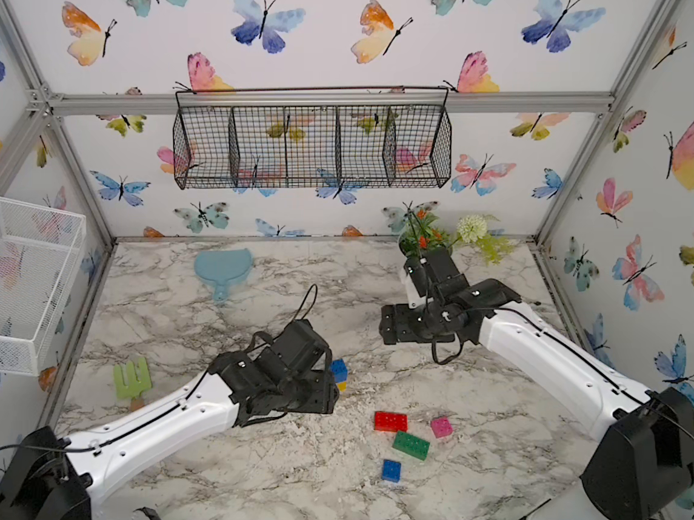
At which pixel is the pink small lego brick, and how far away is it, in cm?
(442, 427), 88.6 cm
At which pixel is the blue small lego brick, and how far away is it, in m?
(391, 471), 0.837 m
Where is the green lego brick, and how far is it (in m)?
(416, 447), 0.864 m
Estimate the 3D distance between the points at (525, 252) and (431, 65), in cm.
57.0
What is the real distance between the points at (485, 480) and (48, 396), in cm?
91.7
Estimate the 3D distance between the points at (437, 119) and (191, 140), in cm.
52.7
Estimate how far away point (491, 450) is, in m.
0.878
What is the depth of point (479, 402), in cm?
94.1
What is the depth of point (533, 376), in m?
0.533
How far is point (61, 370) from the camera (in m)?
1.042
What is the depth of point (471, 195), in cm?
116.5
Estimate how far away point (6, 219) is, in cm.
78.3
